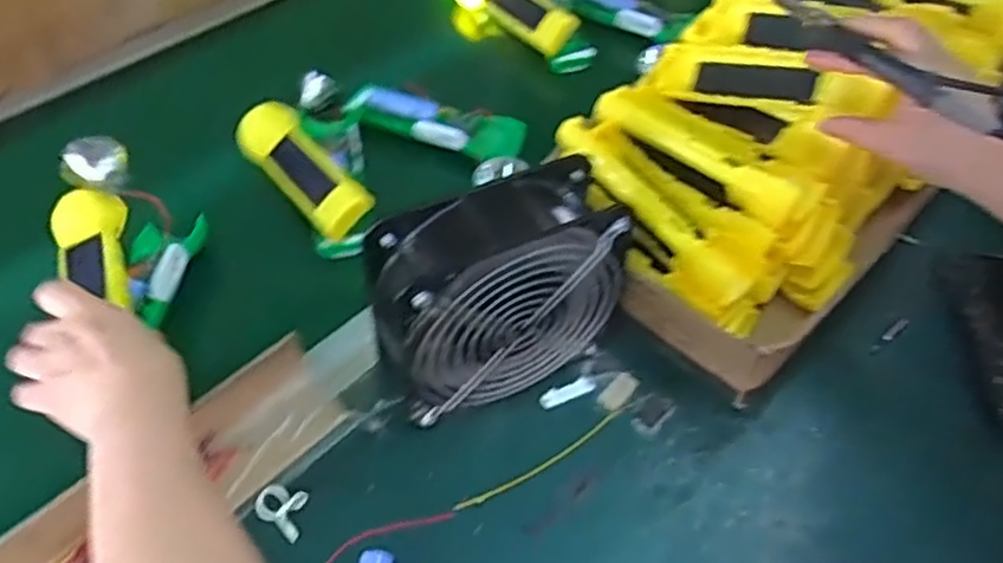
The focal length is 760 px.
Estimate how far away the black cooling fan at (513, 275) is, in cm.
47.0
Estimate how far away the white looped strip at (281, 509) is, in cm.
45.0
